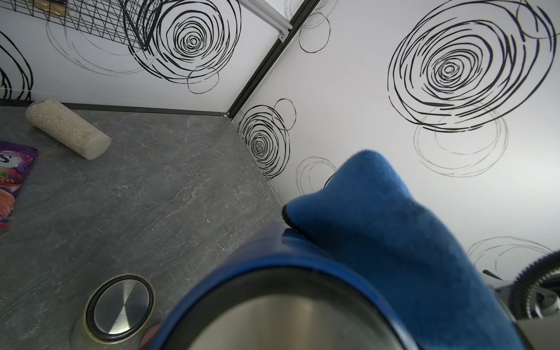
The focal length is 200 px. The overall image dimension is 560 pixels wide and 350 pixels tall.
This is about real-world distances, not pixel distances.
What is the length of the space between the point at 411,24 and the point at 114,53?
2.632ft

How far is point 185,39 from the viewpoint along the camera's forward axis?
0.55 metres

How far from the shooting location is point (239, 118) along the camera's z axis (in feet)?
3.15

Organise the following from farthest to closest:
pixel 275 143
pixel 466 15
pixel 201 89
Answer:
pixel 275 143, pixel 201 89, pixel 466 15

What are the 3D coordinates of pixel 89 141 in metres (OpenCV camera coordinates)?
(-0.411, -0.074, 0.425)

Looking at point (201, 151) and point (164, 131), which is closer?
point (164, 131)

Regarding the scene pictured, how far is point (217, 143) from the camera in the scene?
775mm

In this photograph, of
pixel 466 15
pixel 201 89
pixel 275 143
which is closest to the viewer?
pixel 466 15

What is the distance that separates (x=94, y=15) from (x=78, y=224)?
0.40 m

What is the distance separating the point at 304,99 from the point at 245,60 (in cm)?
26.3

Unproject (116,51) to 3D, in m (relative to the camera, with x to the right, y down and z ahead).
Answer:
(-0.396, -0.288, 0.479)

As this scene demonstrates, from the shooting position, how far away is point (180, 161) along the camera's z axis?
621mm

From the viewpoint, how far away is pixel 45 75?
0.44 meters

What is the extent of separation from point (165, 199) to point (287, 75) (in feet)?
2.02

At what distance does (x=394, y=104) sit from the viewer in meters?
0.62

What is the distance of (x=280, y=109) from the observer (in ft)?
2.74

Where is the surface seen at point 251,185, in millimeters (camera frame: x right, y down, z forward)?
(-107, 33, 788)

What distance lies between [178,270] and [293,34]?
0.81 metres

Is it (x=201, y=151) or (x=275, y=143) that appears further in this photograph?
(x=275, y=143)

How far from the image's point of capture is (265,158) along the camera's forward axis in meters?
0.92

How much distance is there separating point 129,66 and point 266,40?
45.3 cm

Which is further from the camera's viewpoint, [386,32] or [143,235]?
[386,32]

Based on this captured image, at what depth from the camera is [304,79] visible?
2.480 ft
